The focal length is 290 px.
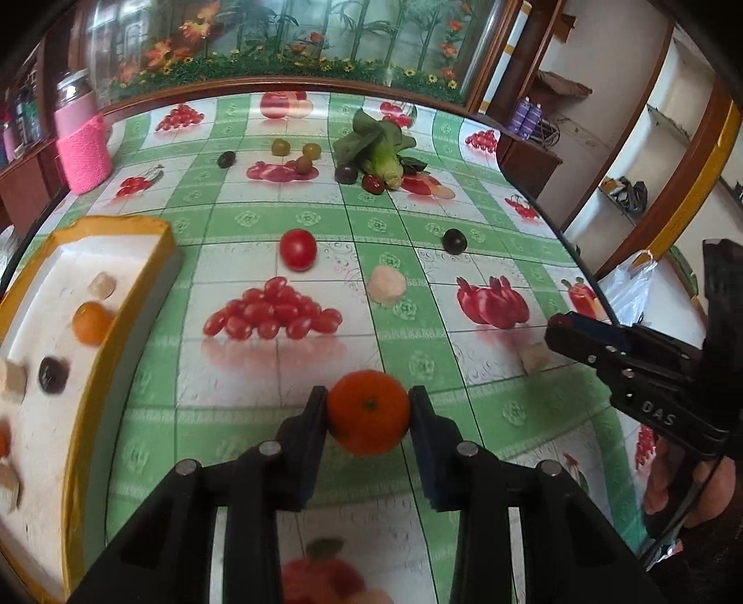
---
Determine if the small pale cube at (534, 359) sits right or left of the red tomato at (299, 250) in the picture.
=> right
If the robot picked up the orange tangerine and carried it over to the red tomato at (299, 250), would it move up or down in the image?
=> up
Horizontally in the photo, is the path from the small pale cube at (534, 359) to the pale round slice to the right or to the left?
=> left
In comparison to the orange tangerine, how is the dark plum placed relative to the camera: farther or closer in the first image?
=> farther
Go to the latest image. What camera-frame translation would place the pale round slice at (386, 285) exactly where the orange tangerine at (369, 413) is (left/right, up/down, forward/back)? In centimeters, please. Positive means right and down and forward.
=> -1.3, +5.8, -10.6
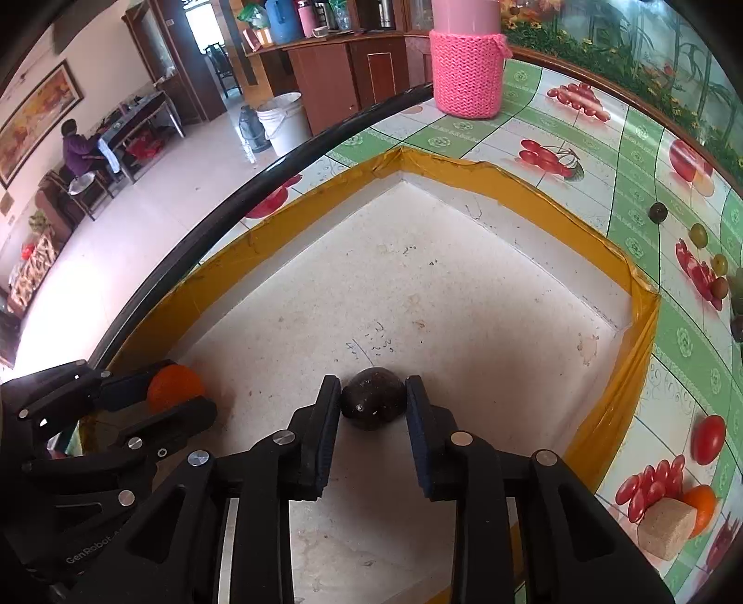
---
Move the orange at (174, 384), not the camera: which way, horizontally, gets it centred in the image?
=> right
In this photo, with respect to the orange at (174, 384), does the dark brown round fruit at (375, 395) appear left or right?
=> right
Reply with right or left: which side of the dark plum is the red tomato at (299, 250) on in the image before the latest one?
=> left
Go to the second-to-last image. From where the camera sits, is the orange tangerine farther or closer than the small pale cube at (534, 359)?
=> closer
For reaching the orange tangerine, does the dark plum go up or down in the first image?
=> down
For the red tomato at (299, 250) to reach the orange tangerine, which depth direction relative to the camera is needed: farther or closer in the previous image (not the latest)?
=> closer
